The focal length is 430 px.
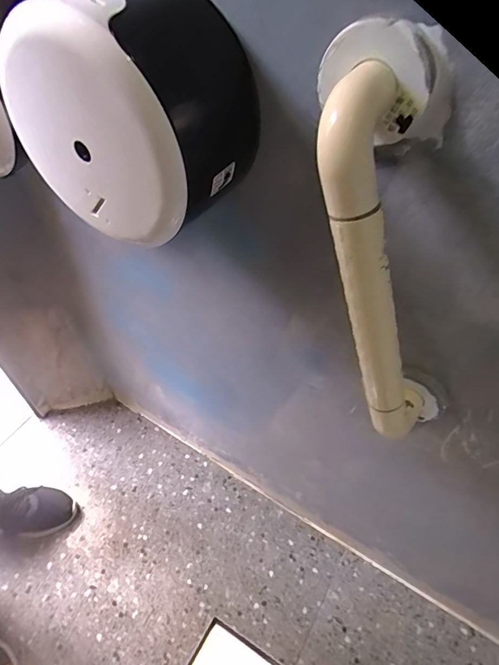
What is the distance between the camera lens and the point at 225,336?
64.2 centimetres

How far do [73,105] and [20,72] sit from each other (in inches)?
2.16

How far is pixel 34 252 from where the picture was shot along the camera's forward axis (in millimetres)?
771

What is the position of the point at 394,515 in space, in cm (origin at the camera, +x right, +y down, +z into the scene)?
(24.2, 30.5, 71.4)

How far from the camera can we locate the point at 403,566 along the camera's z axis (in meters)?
0.86

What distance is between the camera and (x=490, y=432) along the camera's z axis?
0.46 metres

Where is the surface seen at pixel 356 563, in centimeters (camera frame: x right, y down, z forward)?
(23.1, 49.7, 92.4)

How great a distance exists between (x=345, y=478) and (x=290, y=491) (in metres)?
0.21

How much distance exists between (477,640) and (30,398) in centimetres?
108.1

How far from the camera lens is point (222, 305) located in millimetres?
604

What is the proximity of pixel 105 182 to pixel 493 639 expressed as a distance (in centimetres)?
106.2

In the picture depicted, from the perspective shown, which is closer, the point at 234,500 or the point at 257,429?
the point at 257,429

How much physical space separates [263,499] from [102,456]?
0.41m

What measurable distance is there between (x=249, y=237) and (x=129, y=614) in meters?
0.79

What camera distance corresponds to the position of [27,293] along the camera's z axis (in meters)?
0.81

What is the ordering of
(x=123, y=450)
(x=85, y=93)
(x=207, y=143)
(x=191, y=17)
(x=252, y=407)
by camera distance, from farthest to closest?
1. (x=123, y=450)
2. (x=252, y=407)
3. (x=207, y=143)
4. (x=191, y=17)
5. (x=85, y=93)

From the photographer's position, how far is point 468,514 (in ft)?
1.96

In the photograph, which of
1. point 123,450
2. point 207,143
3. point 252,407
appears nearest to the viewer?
point 207,143

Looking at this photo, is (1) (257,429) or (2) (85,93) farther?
(1) (257,429)

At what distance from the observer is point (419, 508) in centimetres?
65.4

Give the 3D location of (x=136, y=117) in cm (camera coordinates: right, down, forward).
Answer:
(-7.4, -14.0, 28.0)

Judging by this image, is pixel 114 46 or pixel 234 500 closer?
pixel 114 46

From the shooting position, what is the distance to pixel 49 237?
74.8cm
